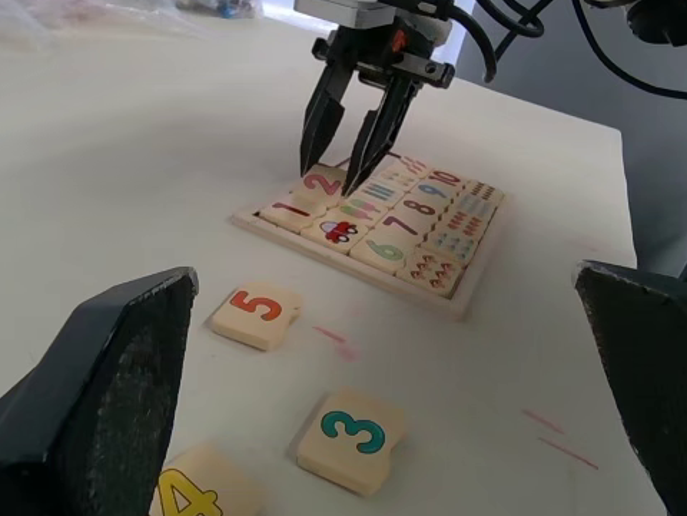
With the camera at the origin and axes x right, y up, z backward, what are the coordinates of the small tile in cm? (0.6, -6.8, -18.0)
